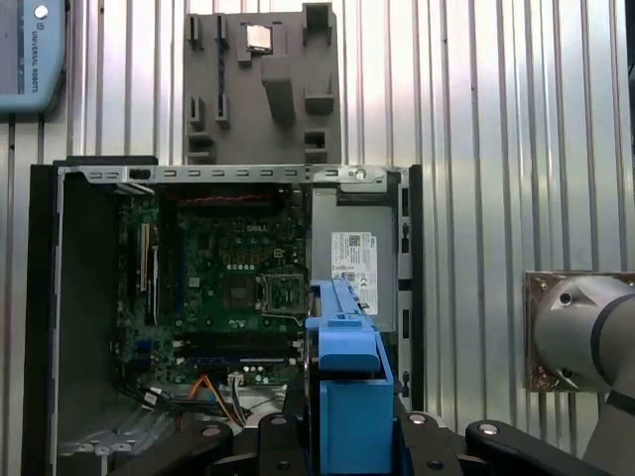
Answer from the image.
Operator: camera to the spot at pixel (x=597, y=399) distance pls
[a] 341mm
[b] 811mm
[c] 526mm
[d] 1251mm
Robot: c
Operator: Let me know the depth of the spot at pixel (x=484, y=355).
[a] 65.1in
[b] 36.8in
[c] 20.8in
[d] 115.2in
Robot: c
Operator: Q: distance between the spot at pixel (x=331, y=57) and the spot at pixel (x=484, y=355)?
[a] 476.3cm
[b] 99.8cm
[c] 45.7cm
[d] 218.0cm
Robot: c
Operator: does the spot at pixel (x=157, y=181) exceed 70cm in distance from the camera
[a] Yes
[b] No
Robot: b
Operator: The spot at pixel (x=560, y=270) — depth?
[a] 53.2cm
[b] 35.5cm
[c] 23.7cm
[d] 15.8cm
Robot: a
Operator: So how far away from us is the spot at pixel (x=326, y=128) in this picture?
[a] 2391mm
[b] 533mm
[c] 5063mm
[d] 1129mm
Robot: b
